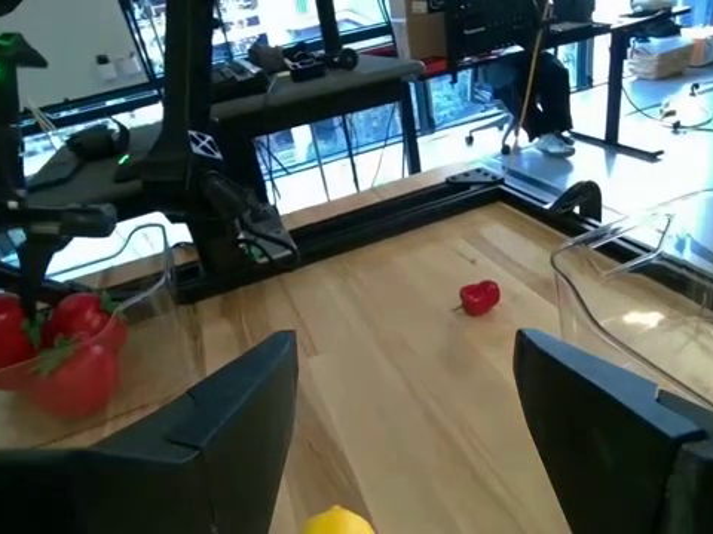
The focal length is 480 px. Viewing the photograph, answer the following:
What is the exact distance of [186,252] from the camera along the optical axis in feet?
2.103

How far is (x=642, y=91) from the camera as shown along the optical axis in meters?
3.937

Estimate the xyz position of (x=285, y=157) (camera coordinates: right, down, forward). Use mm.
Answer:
(-477, -744, 3299)

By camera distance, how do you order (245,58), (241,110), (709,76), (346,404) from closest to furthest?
1. (346,404)
2. (241,110)
3. (245,58)
4. (709,76)

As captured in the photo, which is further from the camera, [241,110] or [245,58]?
[245,58]

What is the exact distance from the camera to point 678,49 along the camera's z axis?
407.1 cm

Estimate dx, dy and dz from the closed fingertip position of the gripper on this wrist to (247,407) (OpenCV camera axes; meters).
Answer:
(-0.030, 0.002, -0.038)

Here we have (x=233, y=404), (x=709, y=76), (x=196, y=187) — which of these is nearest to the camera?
(x=233, y=404)

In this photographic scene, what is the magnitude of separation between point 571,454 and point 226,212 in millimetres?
479

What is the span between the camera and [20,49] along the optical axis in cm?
35.7

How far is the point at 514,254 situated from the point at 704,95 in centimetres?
419.1

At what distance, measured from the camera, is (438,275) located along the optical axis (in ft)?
1.694

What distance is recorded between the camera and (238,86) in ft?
3.060

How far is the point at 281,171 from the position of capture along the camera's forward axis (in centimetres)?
329.6

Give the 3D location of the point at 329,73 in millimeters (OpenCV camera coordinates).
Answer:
(-54, -388, 966)

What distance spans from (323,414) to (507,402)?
139 millimetres

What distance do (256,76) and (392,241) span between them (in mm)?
530

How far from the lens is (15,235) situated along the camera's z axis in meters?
0.388

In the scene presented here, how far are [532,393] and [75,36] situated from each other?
3.408 metres

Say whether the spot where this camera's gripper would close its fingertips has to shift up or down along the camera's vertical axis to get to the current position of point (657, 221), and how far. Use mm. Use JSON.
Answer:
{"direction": "up", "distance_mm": 53}

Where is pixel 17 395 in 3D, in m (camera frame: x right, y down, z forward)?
(-0.264, 0.100, 0.377)

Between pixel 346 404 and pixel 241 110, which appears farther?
pixel 241 110

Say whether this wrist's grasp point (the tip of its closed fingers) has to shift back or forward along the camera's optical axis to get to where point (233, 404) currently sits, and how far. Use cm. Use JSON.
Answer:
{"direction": "back", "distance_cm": 4.0}

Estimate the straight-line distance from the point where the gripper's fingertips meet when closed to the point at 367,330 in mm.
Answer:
350

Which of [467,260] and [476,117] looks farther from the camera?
[476,117]

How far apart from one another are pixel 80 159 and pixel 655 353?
3.717ft

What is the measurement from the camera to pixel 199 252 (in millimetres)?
570
